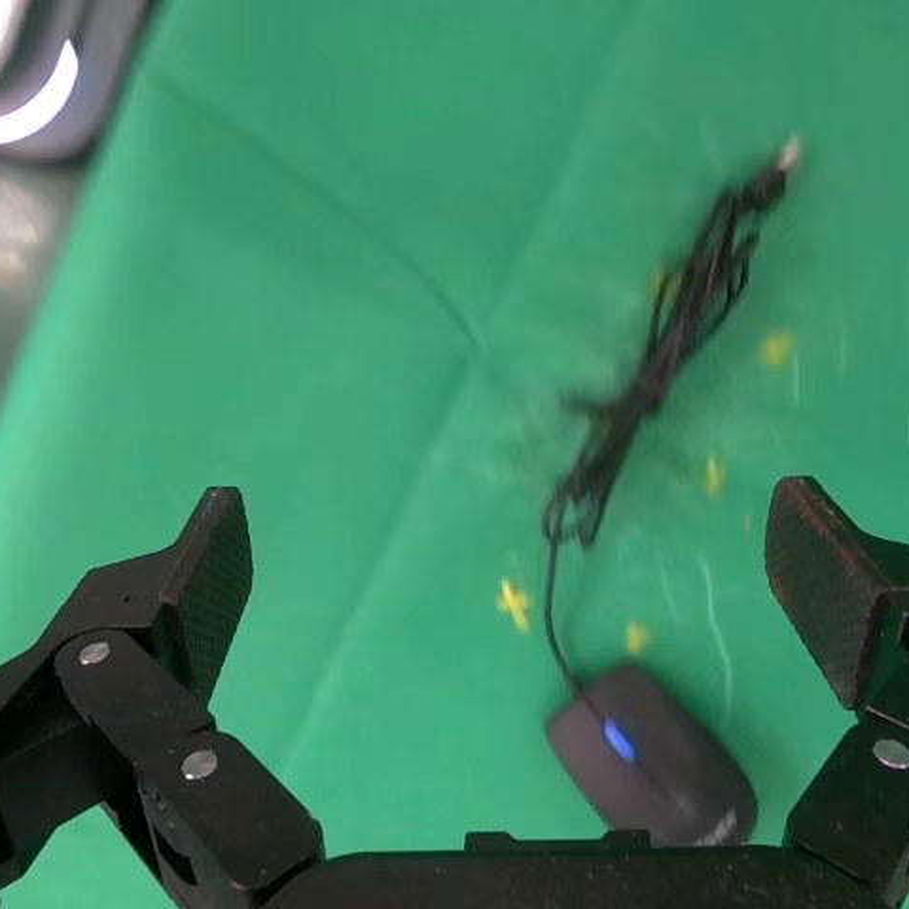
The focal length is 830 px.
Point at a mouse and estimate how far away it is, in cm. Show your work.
Pixel: (650, 756)
Opposite edges: (603, 821), (703, 725)
Apparent size = √((703 - 603)² + (821 - 725)²) = 139 px
Physical size ≈ 5.9 cm
Distance from the camera = focal length · physical size / apparent size = 830 · 5.9 / 139 = 35.2 cm
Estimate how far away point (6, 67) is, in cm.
28.6
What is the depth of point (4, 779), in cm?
9.2
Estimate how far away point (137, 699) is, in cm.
9.1
